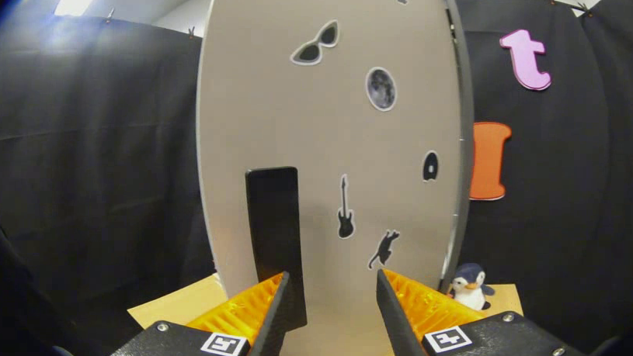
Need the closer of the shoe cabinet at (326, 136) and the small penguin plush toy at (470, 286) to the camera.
the shoe cabinet
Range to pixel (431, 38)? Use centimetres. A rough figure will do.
28 cm
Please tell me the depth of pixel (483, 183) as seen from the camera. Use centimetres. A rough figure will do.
79 cm
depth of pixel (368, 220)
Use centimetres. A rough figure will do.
24 cm
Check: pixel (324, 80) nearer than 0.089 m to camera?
no
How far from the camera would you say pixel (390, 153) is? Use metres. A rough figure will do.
0.25 m
